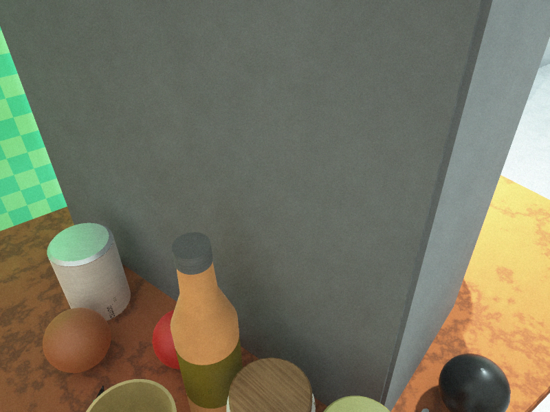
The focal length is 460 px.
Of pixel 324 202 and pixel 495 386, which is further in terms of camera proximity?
pixel 495 386

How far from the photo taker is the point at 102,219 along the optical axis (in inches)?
24.59

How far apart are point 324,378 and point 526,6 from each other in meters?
0.365

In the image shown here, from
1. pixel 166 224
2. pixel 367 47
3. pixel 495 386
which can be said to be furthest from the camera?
pixel 166 224

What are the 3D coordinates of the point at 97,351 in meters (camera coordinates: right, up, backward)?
(-0.193, -0.159, -0.503)

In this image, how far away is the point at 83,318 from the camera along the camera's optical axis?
0.503 meters

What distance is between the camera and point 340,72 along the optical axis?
27.3 cm

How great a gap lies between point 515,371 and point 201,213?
396 millimetres

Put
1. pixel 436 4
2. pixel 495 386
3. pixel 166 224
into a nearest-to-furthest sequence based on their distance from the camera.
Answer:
pixel 436 4
pixel 495 386
pixel 166 224

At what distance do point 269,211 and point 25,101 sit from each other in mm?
589

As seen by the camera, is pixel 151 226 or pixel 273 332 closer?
pixel 273 332

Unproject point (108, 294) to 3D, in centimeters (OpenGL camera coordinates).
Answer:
(-20.1, -10.7, -55.8)

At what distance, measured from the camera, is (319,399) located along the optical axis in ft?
1.628

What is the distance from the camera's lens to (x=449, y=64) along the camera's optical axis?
9.08 inches

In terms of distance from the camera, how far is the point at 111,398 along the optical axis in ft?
1.389

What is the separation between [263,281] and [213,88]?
192 mm

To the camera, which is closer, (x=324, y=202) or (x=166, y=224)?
(x=324, y=202)

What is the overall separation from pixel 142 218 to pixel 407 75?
38.2cm

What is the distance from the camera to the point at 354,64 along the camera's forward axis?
26.4 centimetres

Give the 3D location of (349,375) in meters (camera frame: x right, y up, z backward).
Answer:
(0.070, -0.160, -0.434)

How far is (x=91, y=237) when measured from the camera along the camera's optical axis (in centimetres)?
54.3

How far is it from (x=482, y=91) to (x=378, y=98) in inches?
2.31

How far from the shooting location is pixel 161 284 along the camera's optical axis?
1.999 feet
